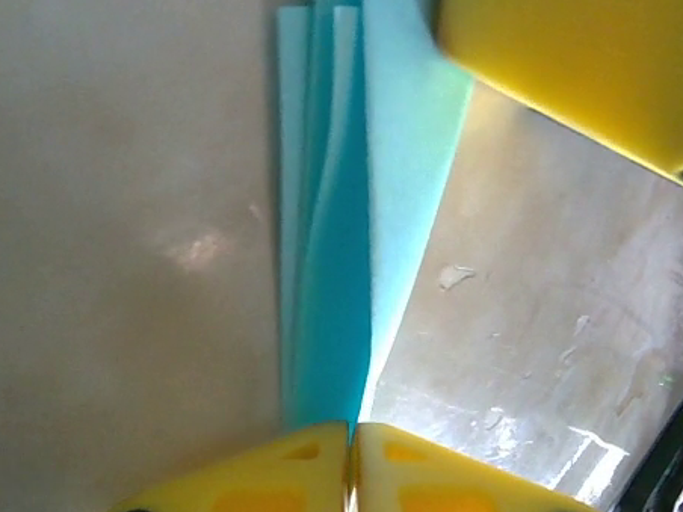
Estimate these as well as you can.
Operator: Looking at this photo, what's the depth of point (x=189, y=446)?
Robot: 8.2 centimeters
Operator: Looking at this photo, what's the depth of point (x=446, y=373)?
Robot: 12.9 centimeters
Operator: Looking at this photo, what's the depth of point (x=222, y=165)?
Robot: 7.1 centimeters
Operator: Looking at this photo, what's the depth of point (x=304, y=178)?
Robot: 7.9 centimeters
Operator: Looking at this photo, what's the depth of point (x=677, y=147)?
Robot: 6.6 centimeters
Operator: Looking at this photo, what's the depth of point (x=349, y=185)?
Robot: 8.4 centimeters
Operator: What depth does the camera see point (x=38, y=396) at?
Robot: 6.4 centimeters
